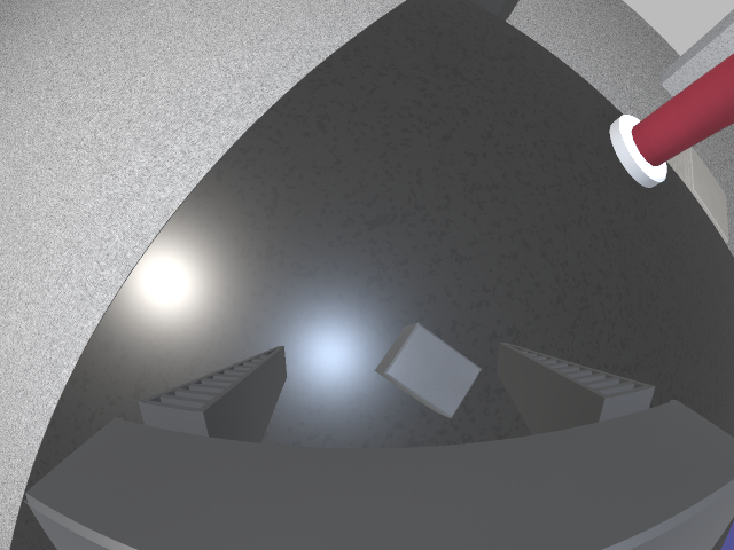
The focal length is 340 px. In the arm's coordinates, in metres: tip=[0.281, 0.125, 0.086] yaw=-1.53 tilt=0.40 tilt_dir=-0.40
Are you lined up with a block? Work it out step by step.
Block: at (428, 369)
Going straight down, the gripper lands at: (373, 360)
Gap right in the picture ≈ 0.025 m
Gap up in the picture ≈ -0.005 m
Picture right, in the arm's axes = (cos(yaw), sin(yaw)) = (cos(-1.53), sin(-1.53)) = (0.041, -0.999)
Picture up, in the arm's axes = (-sin(yaw), cos(yaw)) = (0.999, 0.041)
Move = gap right × picture right + gap up × picture up = 0.025 × (0.041, -0.999) + (-0.005) × (0.999, 0.041) = (-0.004, -0.025) m
Goal = tip + move = (0.281, 0.125) + (-0.004, -0.025) = (0.277, 0.100) m
Distance to move = √((-0.004)² + (-0.025)²) = 0.025 m
Lined up (within 0.02 m)? 0.025 ≥ 0.02, so no
